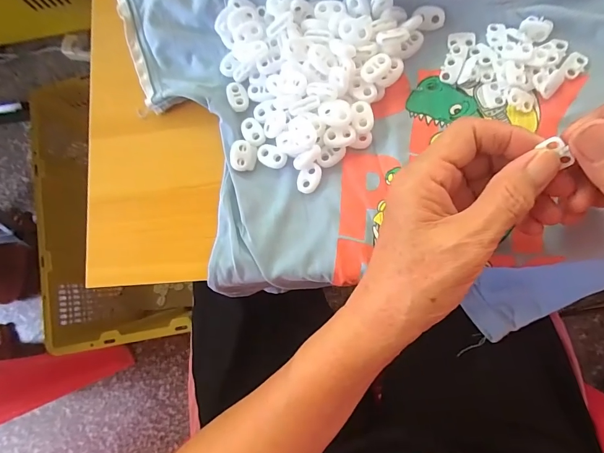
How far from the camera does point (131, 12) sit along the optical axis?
0.301m

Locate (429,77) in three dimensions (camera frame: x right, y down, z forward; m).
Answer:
(0.091, -0.107, 0.262)

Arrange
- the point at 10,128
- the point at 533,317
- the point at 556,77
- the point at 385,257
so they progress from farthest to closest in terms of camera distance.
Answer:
the point at 10,128 > the point at 533,317 > the point at 556,77 > the point at 385,257

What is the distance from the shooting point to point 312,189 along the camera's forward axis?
0.863ft

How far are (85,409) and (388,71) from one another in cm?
94.3

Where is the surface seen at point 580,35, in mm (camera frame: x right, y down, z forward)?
(188, -129, 247)

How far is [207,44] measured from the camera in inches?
11.41

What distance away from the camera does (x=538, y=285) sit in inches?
13.20

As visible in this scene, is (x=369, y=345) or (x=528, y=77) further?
(x=528, y=77)

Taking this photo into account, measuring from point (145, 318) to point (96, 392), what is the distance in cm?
22.0

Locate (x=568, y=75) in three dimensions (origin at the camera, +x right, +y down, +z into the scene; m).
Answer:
(0.178, -0.101, 0.245)

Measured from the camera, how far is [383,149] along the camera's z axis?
259 mm

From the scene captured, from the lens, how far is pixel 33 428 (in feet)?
2.730

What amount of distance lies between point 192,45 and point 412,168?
20.8cm

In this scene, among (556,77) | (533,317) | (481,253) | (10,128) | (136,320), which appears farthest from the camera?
(10,128)

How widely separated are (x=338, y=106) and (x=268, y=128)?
2.10 inches

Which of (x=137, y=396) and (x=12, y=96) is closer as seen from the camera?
(x=137, y=396)

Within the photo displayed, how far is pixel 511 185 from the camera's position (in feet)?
0.588

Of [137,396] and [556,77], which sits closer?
[556,77]

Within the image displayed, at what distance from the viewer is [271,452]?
212mm

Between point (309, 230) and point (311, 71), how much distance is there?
0.112 m

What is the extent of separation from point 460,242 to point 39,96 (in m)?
0.766

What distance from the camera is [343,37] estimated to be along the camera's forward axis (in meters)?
0.253
